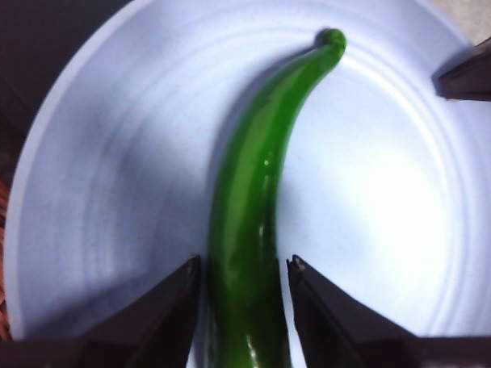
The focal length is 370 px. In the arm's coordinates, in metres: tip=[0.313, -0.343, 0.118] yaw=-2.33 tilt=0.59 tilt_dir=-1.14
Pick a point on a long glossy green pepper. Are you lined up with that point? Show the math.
Long glossy green pepper: pixel (249, 353)
Where the gripper would land: (245, 268)
Gap right in the picture: about -0.002 m
Gap up in the picture: about -0.025 m
Picture right, in the arm's axes = (cos(yaw), sin(yaw)) = (cos(-2.33), sin(-2.33)) = (-0.688, -0.725)
Picture up, in the arm's axes = (-sin(yaw), cos(yaw)) = (0.725, -0.688)
Move = gap right * picture right + gap up * picture up = -0.002 * (-0.688, -0.725) + (-0.025) * (0.725, -0.688) = (-0.017, 0.019) m
New position = tip + move = (0.313, -0.343) + (-0.017, 0.019) = (0.296, -0.324) m
Length of the move = sqrt((-0.017)^2 + 0.019^2) = 0.025 m
Lined up (within 0.02 m)? 0.025 >= 0.02, so no
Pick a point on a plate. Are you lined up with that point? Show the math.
Plate: pixel (388, 205)
Where the gripper would land: (245, 268)
Gap right in the picture: about 0.076 m
Gap up in the picture: about 0.029 m
Picture right, in the arm's axes = (cos(yaw), sin(yaw)) = (cos(-2.33), sin(-2.33)) = (-0.688, -0.725)
Picture up, in the arm's axes = (-sin(yaw), cos(yaw)) = (0.725, -0.688)
Move = gap right * picture right + gap up * picture up = 0.076 * (-0.688, -0.725) + 0.029 * (0.725, -0.688) = (-0.031, -0.075) m
New position = tip + move = (0.313, -0.343) + (-0.031, -0.075) = (0.282, -0.418) m
Length of the move = sqrt((-0.031)^2 + (-0.075)^2) = 0.081 m
Lined up (within 0.02 m)? 0.081 >= 0.02, so no
